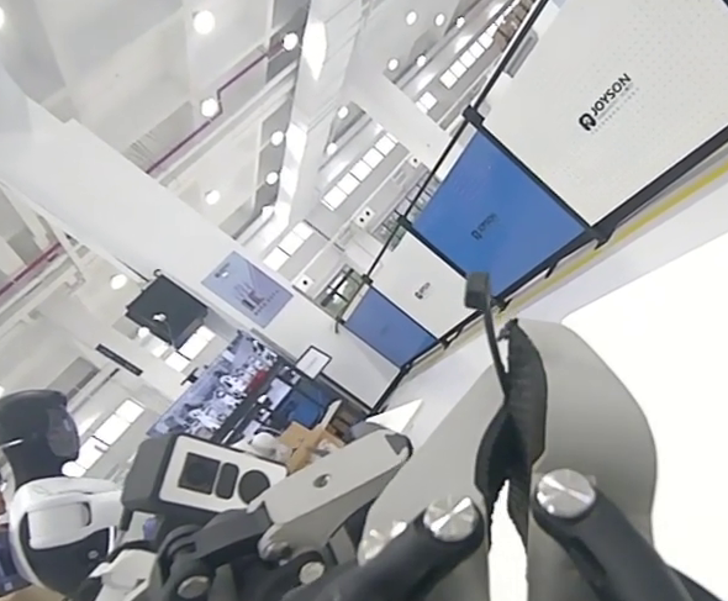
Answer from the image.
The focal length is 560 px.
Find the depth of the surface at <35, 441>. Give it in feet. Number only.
5.8
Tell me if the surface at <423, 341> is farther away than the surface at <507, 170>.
Yep.
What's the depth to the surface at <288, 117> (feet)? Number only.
22.0
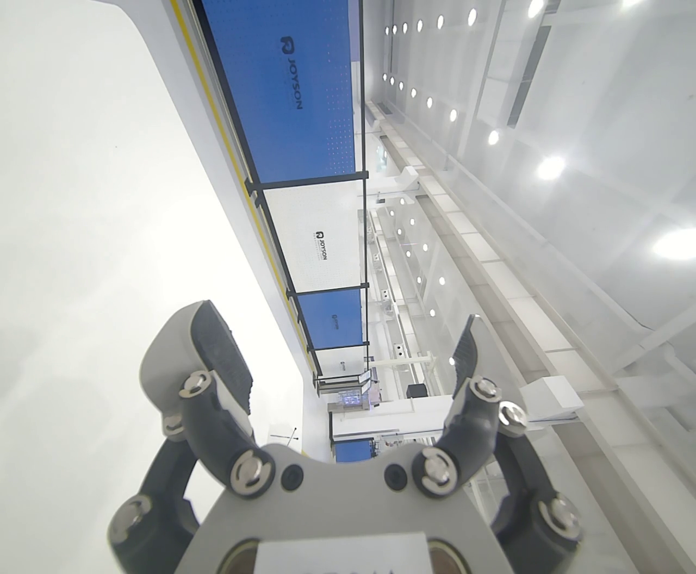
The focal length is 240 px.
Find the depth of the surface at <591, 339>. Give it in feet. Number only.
8.3
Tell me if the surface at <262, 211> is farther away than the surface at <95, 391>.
Yep.
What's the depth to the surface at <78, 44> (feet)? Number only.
0.6
